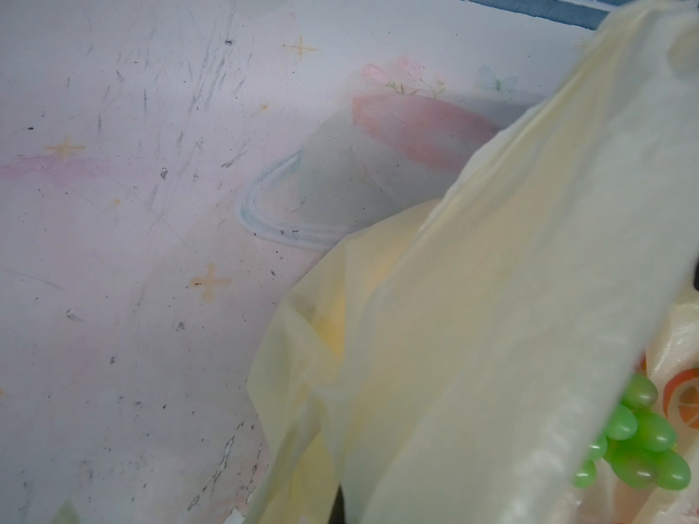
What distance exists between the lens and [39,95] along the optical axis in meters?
0.22

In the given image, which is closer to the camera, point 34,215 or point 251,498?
point 251,498

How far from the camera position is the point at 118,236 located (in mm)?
195

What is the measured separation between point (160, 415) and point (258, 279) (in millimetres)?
85

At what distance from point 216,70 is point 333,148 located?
0.11 metres

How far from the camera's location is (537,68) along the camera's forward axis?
0.30 m

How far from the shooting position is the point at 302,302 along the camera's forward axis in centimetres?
18.9

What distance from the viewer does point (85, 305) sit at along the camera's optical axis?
0.18 meters

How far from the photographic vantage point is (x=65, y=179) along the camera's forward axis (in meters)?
0.20

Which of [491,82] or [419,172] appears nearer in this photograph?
[419,172]

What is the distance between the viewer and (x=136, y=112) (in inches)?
8.98

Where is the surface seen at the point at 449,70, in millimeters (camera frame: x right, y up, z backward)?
(98, 173, -283)

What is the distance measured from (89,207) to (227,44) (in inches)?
6.51

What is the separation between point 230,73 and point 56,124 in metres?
0.12

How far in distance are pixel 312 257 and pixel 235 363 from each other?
0.250 feet

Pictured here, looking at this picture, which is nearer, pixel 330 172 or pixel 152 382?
pixel 152 382

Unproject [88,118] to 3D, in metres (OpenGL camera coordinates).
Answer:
(-0.182, 0.095, -0.222)

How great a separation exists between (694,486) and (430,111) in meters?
0.29

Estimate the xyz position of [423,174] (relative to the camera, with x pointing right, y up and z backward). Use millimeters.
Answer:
(61, 66, -236)

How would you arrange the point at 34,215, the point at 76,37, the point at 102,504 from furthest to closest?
the point at 76,37 > the point at 34,215 > the point at 102,504

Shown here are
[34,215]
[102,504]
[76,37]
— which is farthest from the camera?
[76,37]

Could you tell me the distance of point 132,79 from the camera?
0.781 feet

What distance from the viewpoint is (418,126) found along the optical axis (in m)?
0.25
